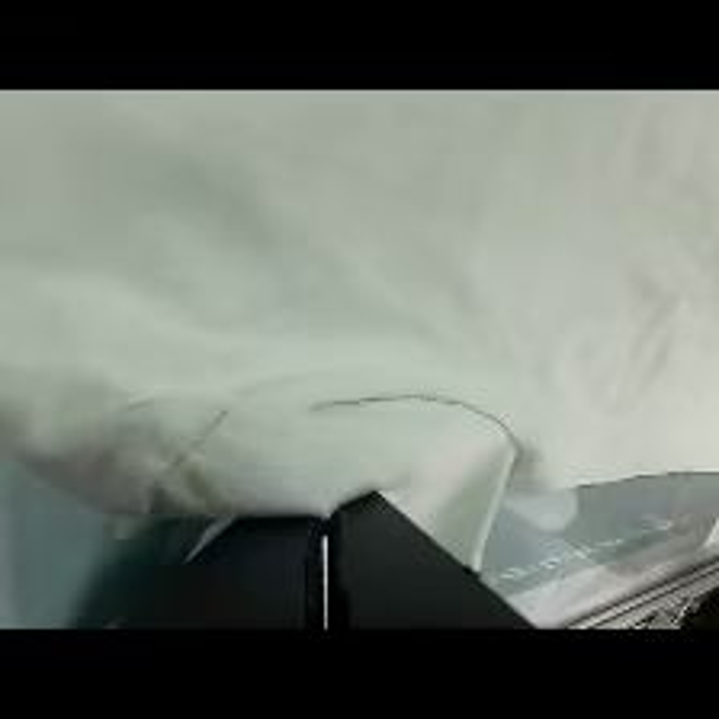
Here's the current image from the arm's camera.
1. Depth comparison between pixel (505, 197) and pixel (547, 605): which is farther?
Pixel (547, 605)
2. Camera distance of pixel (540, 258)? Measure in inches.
About 10.4 in
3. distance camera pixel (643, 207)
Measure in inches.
About 11.3 in
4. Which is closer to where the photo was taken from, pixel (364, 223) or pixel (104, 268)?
Pixel (104, 268)
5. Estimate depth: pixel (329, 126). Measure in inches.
About 7.2 in
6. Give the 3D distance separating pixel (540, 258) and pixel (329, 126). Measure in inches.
About 4.3 in
